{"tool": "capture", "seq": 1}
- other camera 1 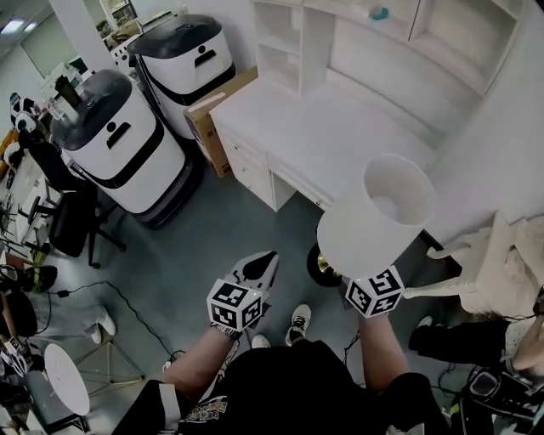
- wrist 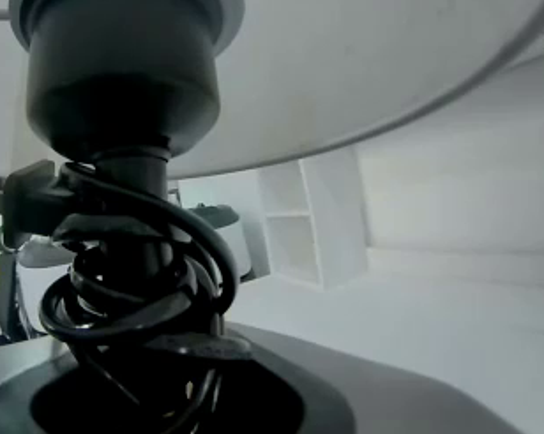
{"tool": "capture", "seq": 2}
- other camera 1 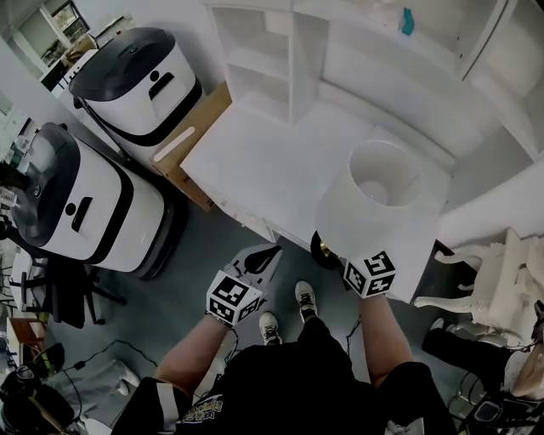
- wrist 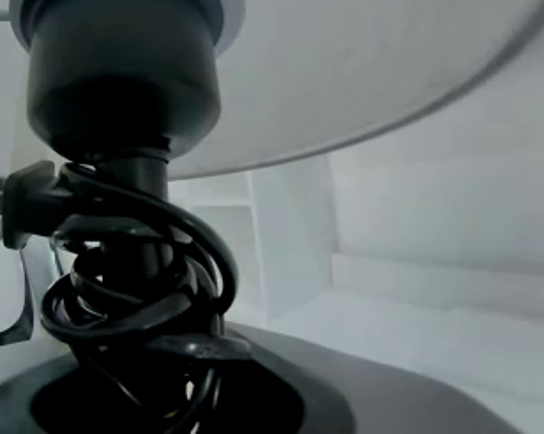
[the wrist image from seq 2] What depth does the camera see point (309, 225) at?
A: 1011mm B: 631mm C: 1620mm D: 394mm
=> B
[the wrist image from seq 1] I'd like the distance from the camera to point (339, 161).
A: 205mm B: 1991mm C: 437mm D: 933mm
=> D
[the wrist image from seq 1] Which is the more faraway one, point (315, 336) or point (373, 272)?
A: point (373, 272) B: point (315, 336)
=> A
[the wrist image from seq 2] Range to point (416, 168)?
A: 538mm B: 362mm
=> A
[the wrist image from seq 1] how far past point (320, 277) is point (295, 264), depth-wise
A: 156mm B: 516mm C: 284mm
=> C
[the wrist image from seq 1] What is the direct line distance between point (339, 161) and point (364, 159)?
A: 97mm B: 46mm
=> A
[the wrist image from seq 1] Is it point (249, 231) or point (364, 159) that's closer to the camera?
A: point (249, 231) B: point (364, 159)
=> B
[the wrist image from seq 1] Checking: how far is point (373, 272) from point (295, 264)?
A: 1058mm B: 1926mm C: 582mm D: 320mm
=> D
